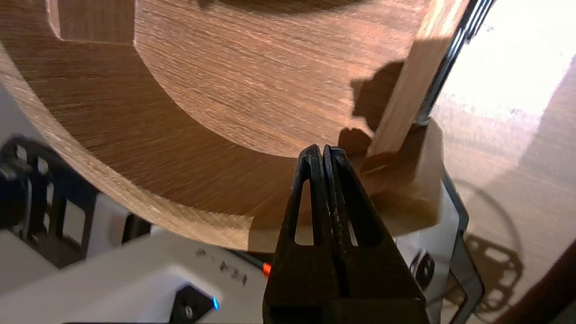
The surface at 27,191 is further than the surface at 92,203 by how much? 0.056 m
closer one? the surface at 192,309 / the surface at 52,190 the surface at 192,309
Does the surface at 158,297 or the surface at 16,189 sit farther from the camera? the surface at 16,189
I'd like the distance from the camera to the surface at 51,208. 0.391 m
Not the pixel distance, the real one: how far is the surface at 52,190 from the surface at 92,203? 0.086 m
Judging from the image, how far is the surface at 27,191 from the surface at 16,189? 0.015 m
